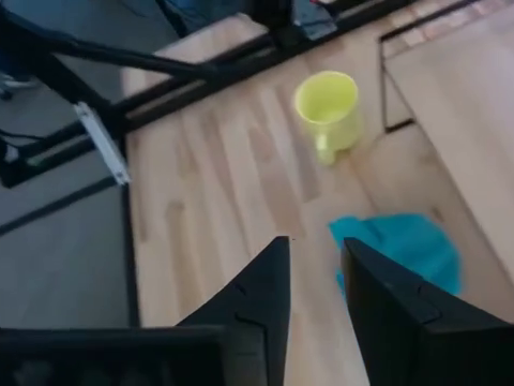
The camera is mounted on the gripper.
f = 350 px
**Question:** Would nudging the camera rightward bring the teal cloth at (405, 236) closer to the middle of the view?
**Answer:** yes

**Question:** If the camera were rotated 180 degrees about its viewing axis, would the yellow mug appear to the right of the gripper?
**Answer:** no

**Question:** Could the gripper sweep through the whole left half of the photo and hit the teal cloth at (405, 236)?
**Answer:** no

